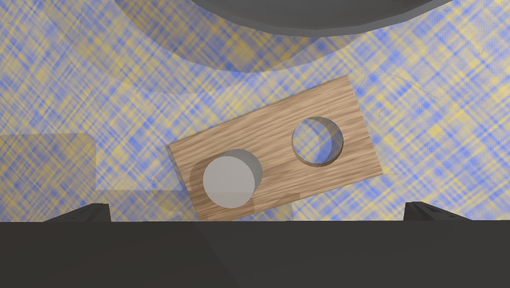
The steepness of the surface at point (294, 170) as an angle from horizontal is 0 degrees.
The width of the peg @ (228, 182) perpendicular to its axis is 2.8 cm.
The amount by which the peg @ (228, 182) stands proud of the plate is 2.1 cm.
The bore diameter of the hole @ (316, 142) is 2.8 cm.
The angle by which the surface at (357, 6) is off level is 51 degrees.
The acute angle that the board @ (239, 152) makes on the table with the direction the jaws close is 21 degrees.
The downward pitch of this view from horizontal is 74 degrees.
